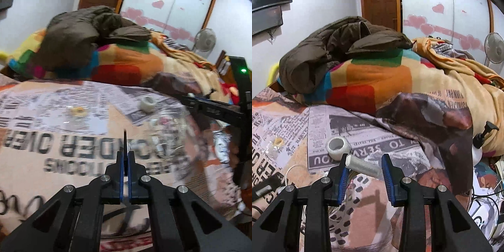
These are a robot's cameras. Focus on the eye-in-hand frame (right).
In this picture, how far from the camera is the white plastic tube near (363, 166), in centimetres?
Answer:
The white plastic tube near (363, 166) sits about 10.4 cm away.
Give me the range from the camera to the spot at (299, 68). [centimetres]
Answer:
Somewhere near 23.1 cm.
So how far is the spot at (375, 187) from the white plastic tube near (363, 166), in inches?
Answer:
roughly 3.1 in
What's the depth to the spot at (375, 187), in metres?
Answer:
0.160 m.
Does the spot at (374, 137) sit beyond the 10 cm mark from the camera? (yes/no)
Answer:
yes
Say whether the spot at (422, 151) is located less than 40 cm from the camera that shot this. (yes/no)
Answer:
yes
